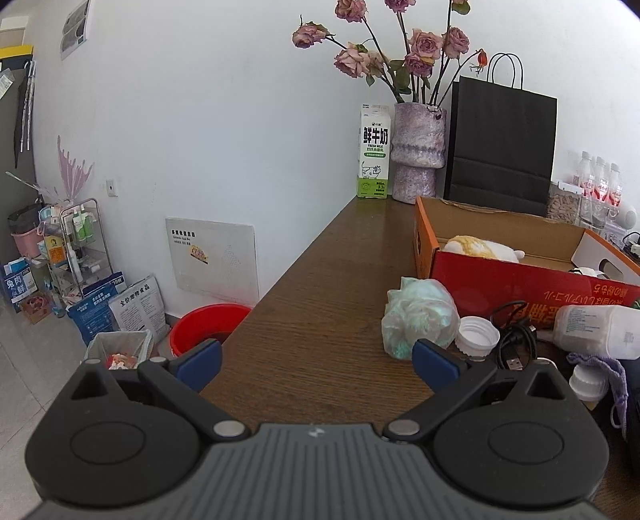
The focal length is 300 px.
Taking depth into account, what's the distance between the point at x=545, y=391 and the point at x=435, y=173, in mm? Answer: 693
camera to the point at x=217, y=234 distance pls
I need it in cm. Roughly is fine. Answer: 106
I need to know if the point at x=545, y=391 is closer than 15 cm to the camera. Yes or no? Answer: Yes.
